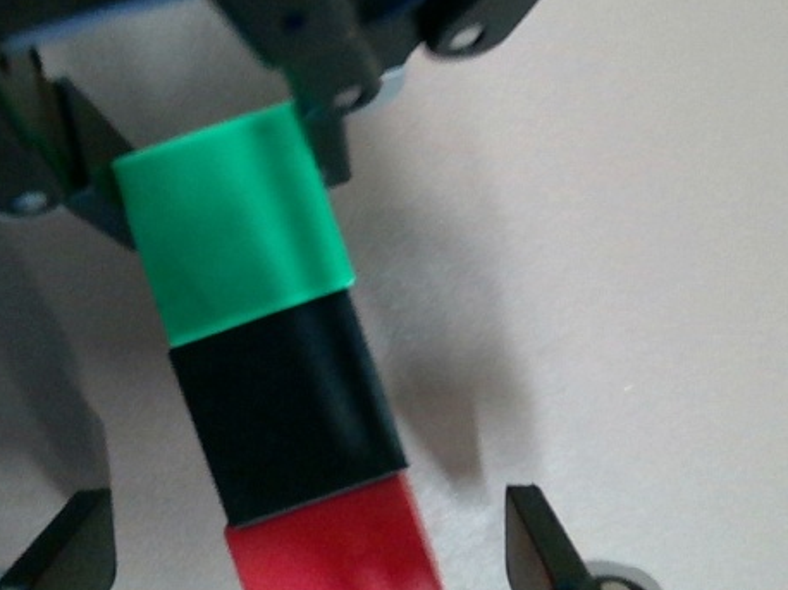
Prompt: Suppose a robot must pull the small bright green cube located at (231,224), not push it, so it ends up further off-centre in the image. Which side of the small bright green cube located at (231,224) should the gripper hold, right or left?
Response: Left

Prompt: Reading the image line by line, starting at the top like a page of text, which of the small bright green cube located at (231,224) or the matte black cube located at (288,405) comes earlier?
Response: The small bright green cube

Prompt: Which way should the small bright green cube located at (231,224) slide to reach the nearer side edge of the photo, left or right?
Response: Left

